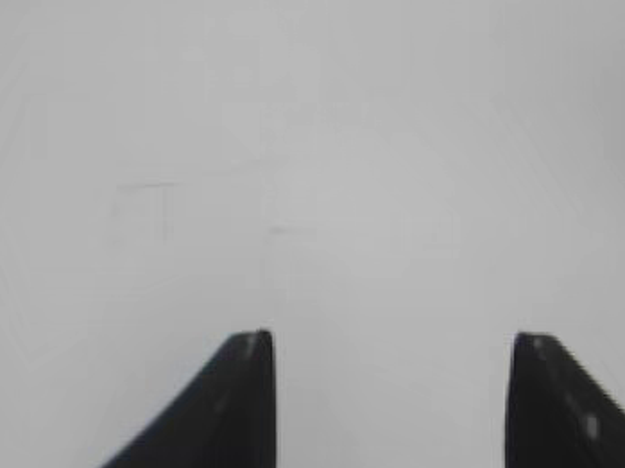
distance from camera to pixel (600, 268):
32.9 centimetres
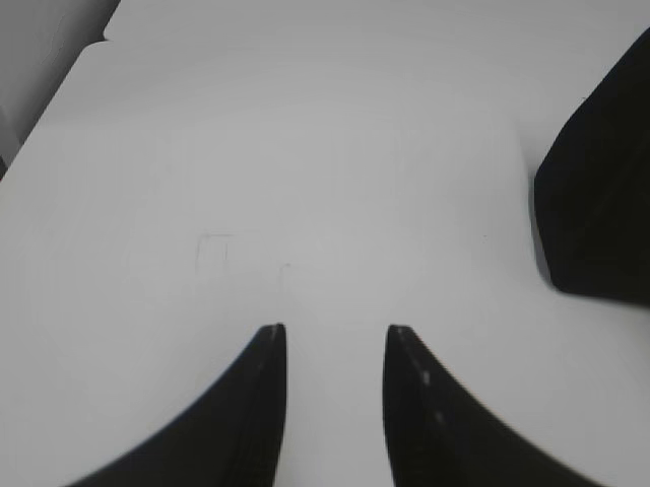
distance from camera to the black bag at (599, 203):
30.9 centimetres
